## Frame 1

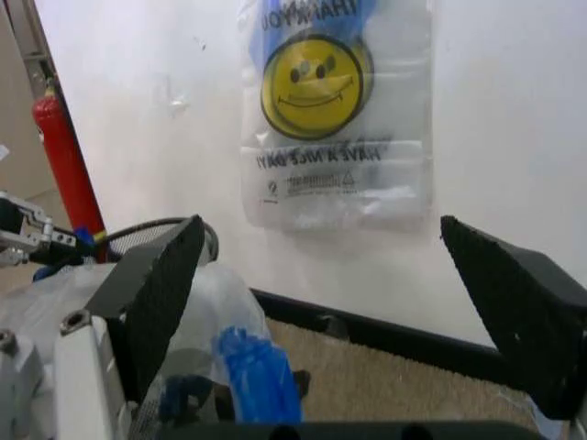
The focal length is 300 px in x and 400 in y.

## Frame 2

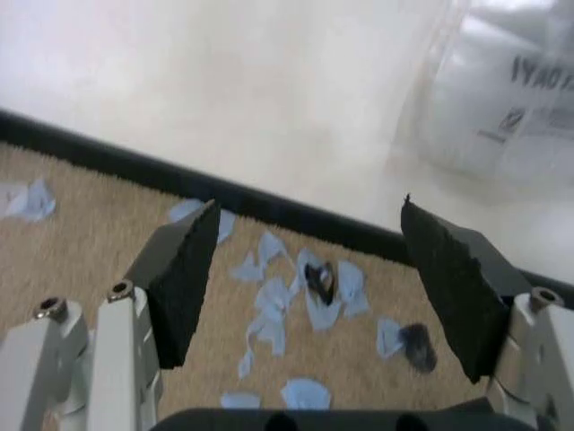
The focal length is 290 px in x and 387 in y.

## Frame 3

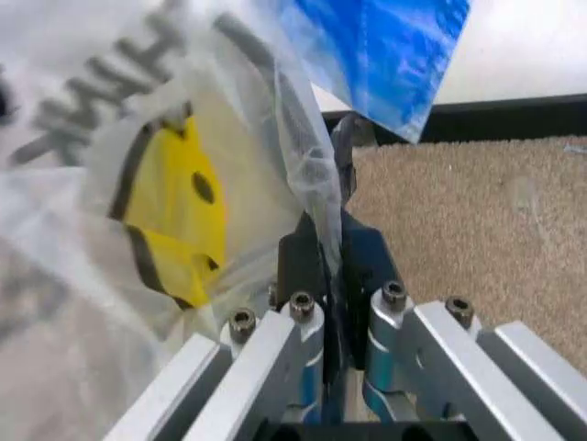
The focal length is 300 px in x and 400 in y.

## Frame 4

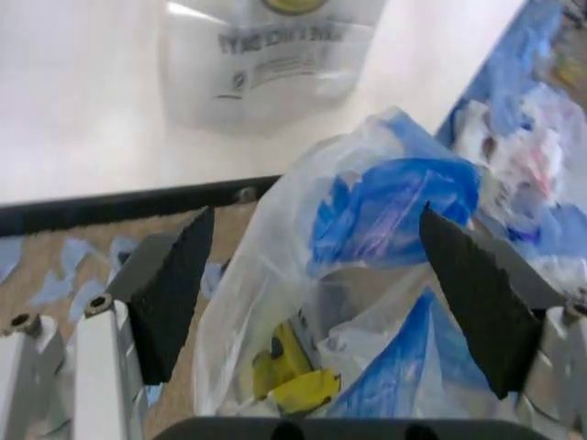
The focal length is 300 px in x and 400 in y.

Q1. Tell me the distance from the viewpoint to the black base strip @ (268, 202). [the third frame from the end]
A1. around 0.487 m

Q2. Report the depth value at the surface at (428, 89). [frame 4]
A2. around 0.700 m

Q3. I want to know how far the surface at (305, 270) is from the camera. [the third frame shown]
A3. around 0.102 m

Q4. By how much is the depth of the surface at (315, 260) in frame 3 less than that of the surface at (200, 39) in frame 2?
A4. 0.248 m

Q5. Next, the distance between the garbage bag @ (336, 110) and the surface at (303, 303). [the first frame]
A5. around 0.324 m

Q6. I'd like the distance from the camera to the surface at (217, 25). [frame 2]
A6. around 0.339 m

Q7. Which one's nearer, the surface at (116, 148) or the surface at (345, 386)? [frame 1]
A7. the surface at (345, 386)

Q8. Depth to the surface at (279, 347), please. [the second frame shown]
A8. around 0.408 m

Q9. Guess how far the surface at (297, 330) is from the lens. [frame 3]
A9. around 0.080 m

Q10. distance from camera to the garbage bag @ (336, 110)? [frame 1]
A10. around 0.449 m

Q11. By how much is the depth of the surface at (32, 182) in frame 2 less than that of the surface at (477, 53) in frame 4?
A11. 0.240 m

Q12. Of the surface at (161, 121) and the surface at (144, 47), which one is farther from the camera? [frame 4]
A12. the surface at (161, 121)

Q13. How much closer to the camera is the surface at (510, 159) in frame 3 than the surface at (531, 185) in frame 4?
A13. 0.441 m

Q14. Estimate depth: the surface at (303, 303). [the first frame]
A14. around 0.642 m

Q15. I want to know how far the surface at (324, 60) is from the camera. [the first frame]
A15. around 0.432 m

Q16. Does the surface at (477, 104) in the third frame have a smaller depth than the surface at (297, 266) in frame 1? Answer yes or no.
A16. yes

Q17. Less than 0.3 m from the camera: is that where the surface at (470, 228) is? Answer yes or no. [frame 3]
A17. no

